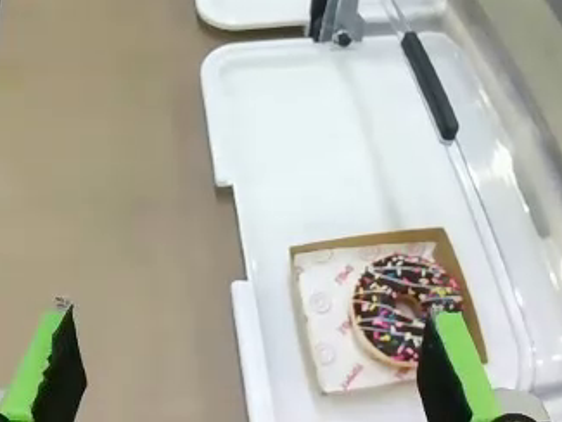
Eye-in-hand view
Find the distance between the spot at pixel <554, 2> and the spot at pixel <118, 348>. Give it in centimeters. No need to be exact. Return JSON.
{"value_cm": 233}

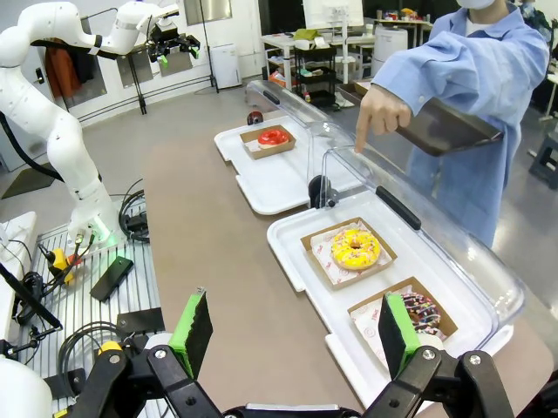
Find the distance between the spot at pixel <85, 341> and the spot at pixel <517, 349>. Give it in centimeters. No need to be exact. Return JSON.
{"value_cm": 93}

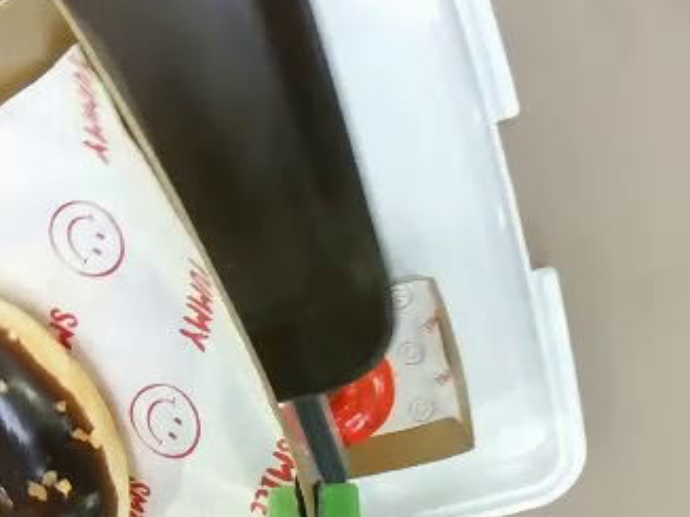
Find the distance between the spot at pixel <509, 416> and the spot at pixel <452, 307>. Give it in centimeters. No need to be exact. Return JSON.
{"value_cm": 10}

